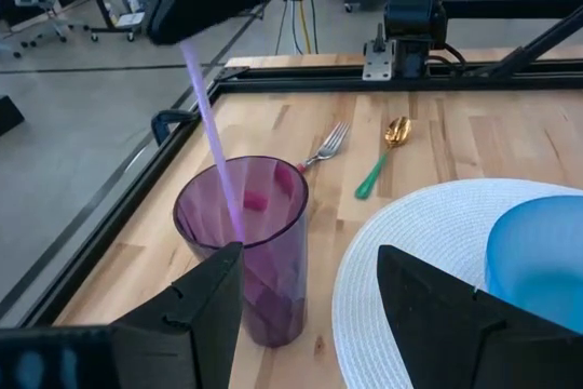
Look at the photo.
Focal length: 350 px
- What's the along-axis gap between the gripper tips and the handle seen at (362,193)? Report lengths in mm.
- 321 mm
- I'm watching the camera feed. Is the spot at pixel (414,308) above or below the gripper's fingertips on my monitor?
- Below
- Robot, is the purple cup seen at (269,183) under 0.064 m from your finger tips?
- No
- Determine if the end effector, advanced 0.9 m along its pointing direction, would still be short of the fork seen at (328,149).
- No
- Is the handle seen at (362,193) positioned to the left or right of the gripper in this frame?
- Right
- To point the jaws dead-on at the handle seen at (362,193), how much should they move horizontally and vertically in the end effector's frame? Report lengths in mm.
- Right: 89 mm and down: 91 mm
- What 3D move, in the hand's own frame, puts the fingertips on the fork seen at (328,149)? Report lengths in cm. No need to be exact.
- Right: 6 cm, down: 5 cm and forward: 41 cm
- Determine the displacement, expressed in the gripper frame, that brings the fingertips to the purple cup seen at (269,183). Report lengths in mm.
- Left: 21 mm, down: 25 mm and forward: 155 mm
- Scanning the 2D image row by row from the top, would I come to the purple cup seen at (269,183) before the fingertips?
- Yes
